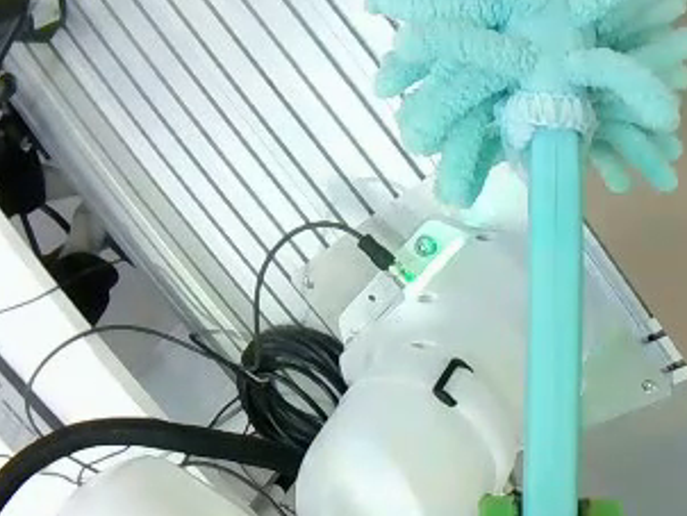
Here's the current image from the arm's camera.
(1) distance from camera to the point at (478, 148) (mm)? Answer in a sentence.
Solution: The point at (478, 148) sits about 140 mm away.
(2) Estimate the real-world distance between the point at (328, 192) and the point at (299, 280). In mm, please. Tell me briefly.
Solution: Around 82 mm.
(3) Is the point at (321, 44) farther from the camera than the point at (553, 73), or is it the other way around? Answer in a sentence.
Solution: The point at (321, 44) is further away.
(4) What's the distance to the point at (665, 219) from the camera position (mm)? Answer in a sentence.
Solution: I'd estimate 384 mm.
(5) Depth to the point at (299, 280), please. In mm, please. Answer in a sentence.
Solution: The point at (299, 280) sits about 675 mm away.
